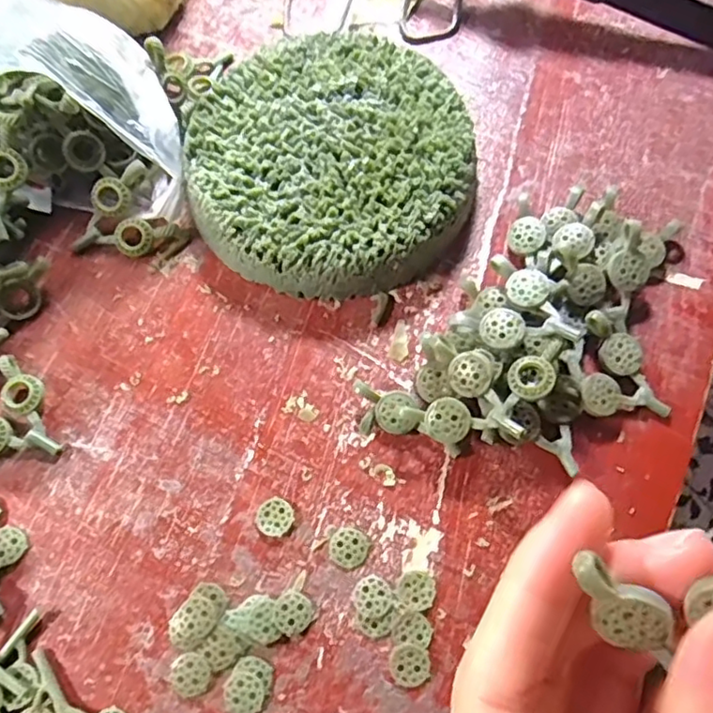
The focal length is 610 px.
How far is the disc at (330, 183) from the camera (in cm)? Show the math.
Endpoints: (184, 166), (477, 166)
Actual size: about 10.7 cm
Size in the image = 477 - 184 = 293 px
Distance = focal length * actual size / size in the image = 610 * 10.7 / 293 = 22.3 cm
